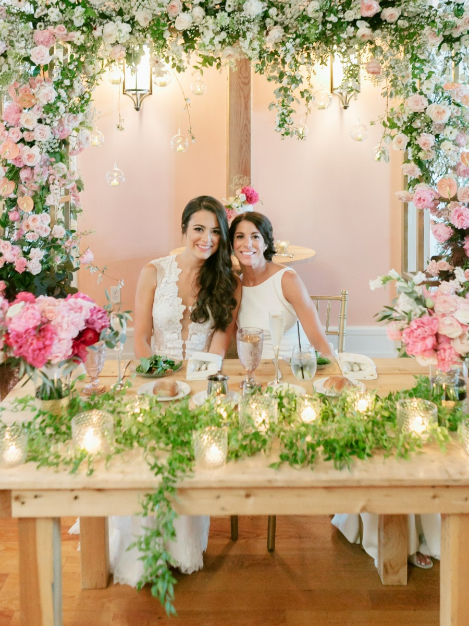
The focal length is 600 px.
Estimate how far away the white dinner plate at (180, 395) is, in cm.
176.4
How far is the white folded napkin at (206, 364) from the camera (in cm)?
197.9
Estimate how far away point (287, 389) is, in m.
1.72
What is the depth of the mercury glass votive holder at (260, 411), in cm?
144.8
